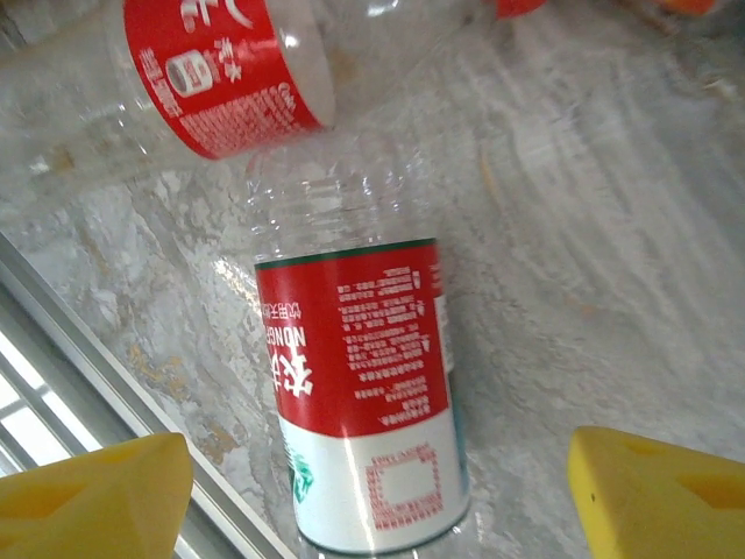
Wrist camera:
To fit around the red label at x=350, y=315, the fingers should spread 5.3 cm.
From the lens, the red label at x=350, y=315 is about 12.8 cm away.
